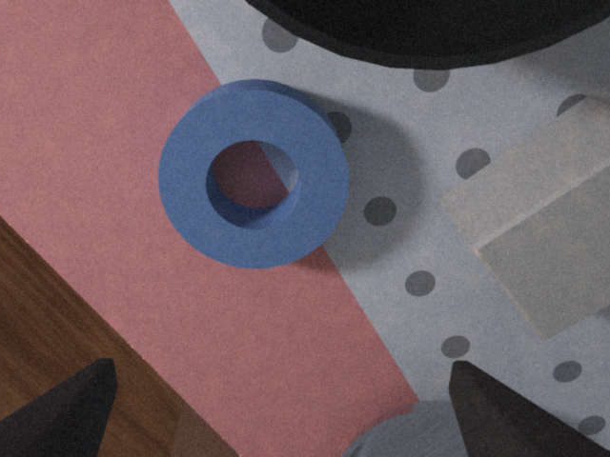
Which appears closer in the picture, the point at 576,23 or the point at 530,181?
the point at 576,23

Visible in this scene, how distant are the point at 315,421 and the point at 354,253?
9.2 centimetres

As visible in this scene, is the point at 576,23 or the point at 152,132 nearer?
the point at 576,23

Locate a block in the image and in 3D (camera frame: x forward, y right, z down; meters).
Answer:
[575,212], at (0.156, 0.079, -0.005)

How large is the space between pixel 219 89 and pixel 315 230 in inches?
2.25

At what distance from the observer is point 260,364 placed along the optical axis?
22.9 cm

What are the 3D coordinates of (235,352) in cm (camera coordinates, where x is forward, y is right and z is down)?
(22.6, -3.1, 5.5)

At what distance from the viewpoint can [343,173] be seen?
171 mm

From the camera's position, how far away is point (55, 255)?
20.2cm

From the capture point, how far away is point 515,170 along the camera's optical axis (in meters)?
0.176

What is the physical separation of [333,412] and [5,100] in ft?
0.623

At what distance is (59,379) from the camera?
48.2cm

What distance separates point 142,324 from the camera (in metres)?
0.218

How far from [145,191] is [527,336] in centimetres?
17.0

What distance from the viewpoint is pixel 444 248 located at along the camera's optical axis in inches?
8.11

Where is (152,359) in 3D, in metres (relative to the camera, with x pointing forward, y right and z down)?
(0.227, -0.068, 0.059)

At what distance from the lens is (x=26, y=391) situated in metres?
0.442
